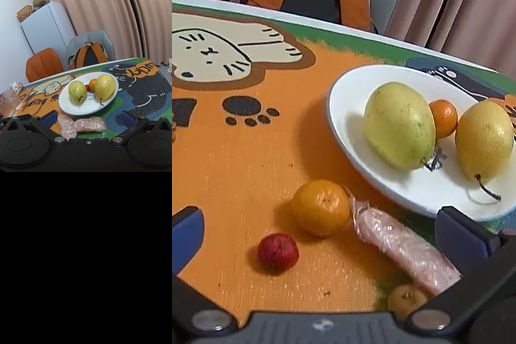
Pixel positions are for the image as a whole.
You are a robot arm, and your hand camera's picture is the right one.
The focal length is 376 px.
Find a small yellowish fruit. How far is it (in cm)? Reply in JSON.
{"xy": [407, 298], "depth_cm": 21.5}
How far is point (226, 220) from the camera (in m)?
0.251
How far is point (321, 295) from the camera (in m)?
0.226
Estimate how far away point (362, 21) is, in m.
0.758
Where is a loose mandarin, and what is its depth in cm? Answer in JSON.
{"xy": [320, 206], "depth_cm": 24.4}
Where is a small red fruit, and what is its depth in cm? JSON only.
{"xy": [278, 253], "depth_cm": 22.2}
